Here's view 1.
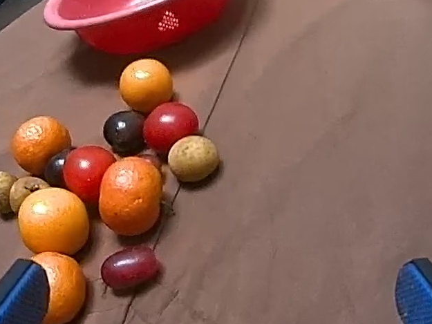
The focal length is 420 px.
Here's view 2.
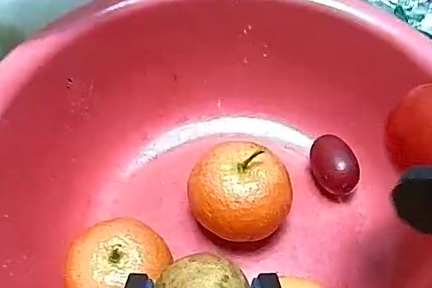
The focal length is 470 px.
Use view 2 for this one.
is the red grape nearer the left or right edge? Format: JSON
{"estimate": "right"}

